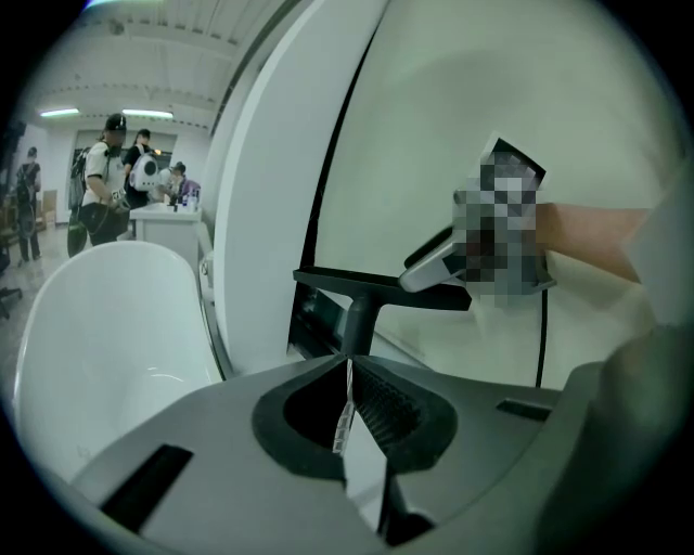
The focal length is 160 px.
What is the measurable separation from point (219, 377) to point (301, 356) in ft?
1.015

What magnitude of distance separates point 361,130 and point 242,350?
648 millimetres

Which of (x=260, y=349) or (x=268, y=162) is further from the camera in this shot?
(x=260, y=349)

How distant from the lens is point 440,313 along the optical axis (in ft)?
0.767

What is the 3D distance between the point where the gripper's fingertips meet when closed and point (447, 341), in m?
0.197

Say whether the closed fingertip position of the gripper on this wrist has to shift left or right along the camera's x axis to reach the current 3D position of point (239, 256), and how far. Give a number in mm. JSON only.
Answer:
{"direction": "left", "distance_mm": 249}

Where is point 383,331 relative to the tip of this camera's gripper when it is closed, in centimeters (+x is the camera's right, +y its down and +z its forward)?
(5.7, 5.0, 18.6)

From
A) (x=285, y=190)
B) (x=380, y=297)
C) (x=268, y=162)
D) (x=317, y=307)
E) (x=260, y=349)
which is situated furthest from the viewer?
(x=317, y=307)

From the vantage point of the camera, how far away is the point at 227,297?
0.330 meters

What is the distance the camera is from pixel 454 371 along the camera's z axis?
218 millimetres

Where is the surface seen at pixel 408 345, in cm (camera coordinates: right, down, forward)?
(10.5, 12.2, 26.8)

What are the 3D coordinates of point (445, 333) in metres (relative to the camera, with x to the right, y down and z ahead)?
(0.153, 0.091, 0.231)

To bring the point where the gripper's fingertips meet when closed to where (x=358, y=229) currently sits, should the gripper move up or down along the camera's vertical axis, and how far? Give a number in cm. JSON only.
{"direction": "up", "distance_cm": 14.9}

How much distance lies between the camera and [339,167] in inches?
13.57

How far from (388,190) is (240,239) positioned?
31.8cm

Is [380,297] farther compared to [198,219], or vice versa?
[198,219]

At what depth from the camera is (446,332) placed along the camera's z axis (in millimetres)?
229

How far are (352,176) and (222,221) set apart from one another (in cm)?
31.0

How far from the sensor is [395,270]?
0.282 metres

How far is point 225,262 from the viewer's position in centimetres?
30.4

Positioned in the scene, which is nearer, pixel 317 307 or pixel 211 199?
pixel 317 307

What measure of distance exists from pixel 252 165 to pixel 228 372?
0.544 metres

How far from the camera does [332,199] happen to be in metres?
0.366

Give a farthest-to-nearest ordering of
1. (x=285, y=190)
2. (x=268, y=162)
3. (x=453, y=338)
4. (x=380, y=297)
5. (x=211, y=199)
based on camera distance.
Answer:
(x=211, y=199)
(x=285, y=190)
(x=268, y=162)
(x=453, y=338)
(x=380, y=297)

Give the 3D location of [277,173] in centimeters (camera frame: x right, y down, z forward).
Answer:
(-15.6, -22.4, 30.8)

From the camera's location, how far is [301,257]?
45.1 cm

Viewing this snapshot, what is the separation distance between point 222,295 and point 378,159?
45.5 cm
